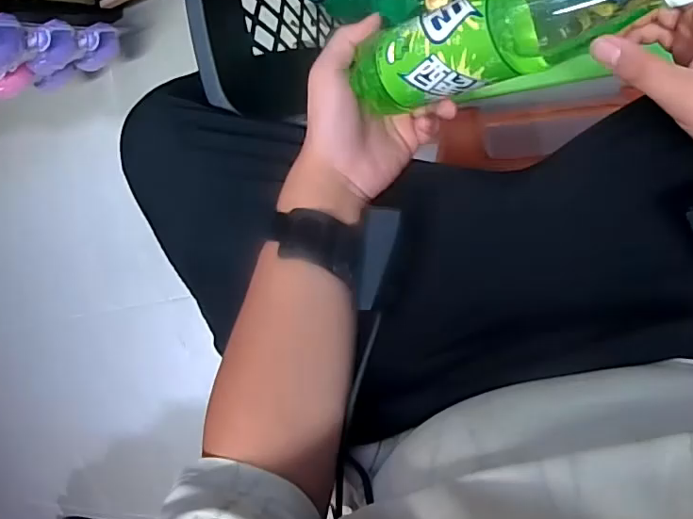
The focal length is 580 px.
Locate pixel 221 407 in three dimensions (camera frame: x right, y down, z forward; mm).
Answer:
(-89, 96, 374)

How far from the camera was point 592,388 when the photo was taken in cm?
31.2

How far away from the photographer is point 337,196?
399 millimetres

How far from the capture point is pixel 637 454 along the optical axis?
0.25m

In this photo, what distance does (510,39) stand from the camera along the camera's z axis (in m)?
0.31

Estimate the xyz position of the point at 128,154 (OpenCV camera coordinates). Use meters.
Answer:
(-0.220, -0.093, 0.534)

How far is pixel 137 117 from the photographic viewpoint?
0.52 metres

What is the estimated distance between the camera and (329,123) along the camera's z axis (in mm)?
393

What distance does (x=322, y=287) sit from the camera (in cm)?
38.0

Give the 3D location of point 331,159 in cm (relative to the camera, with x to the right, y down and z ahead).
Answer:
(-1.1, -6.8, 39.9)

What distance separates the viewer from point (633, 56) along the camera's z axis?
0.867 ft

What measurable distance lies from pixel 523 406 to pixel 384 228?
0.14m

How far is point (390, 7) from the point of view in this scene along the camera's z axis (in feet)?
2.41
